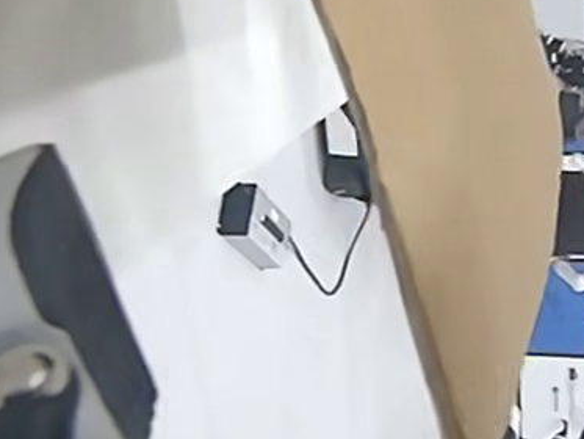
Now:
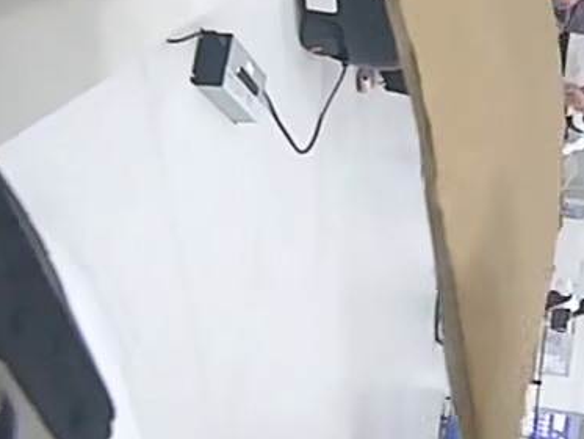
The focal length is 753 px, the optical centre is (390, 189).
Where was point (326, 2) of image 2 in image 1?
[347, 146]
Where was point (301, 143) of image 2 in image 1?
[327, 285]
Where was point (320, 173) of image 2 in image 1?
[348, 316]
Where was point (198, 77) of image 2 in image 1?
[223, 227]
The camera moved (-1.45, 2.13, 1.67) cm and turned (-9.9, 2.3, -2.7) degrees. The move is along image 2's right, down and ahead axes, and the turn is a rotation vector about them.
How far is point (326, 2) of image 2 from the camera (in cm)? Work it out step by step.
Same point in image 1: (347, 146)
Lens distortion: small
Without the rotation = (347, 146) rotated by (9.9, -2.3, 2.7) degrees = (320, 10)
Disparity in y = 10 - 2 = 8 px, too small to triangulate
Depth ~ 237.2 cm
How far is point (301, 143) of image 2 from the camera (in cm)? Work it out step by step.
Same point in image 1: (327, 285)
Lens distortion: small
Without the rotation = (327, 285) rotated by (9.9, -2.3, 2.7) degrees = (296, 151)
Disparity in y = 151 - 143 = 8 px, too small to triangulate
Depth ~ 267.4 cm
